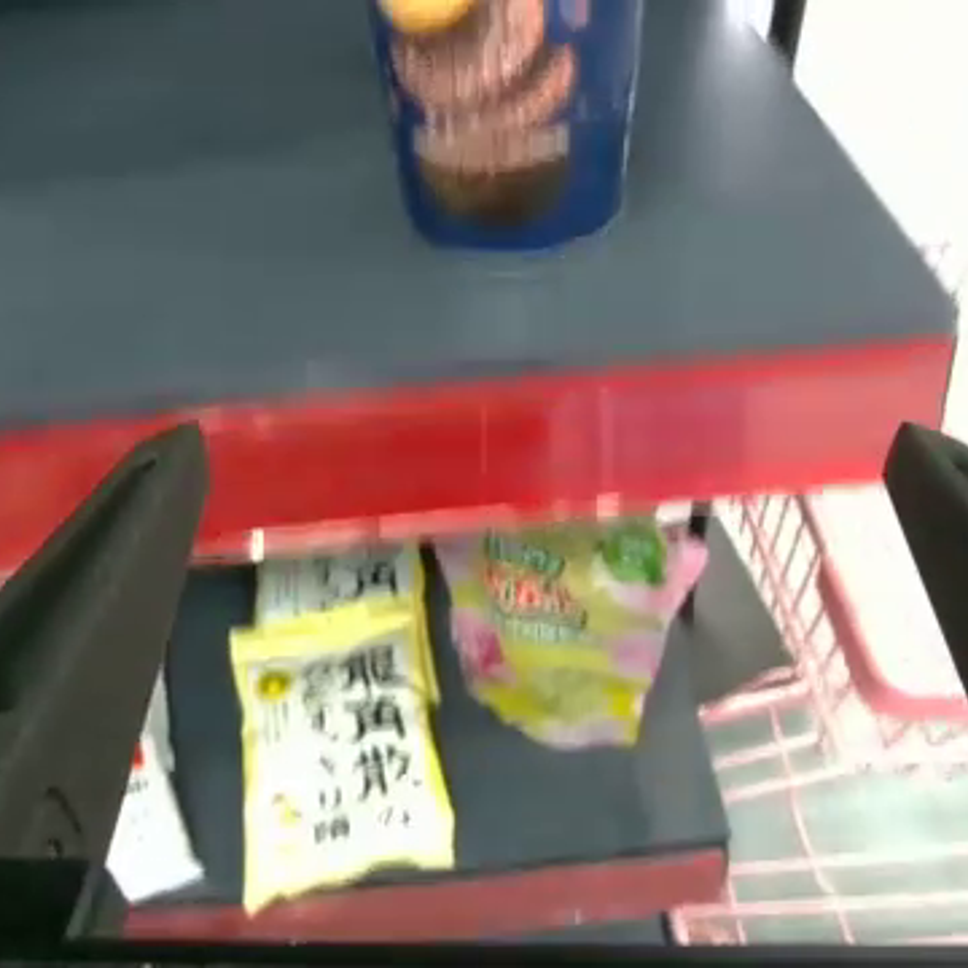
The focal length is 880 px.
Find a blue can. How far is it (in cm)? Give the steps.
Position in the image: (506, 108)
Edges: (393, 125), (630, 125)
Size in pixels = 630 - 393 = 237 px
Actual size ≈ 6.2 cm
Depth = focal length * actual size / size in pixels = 880 * 6.2 / 237 = 23.0 cm
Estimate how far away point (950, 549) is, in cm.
10.5
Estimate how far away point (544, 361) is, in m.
0.22
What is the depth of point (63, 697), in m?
0.08
